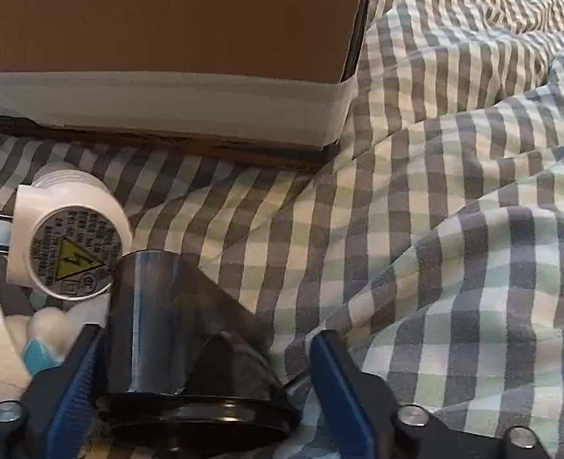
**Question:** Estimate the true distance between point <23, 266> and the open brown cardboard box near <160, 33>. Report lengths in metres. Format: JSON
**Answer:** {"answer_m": 0.097}

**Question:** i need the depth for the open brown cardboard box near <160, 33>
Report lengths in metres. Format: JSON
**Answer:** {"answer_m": 0.132}

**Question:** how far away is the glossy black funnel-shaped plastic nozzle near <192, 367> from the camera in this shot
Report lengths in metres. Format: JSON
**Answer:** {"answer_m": 0.095}

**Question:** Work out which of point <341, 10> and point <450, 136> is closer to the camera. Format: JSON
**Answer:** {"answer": "point <341, 10>"}

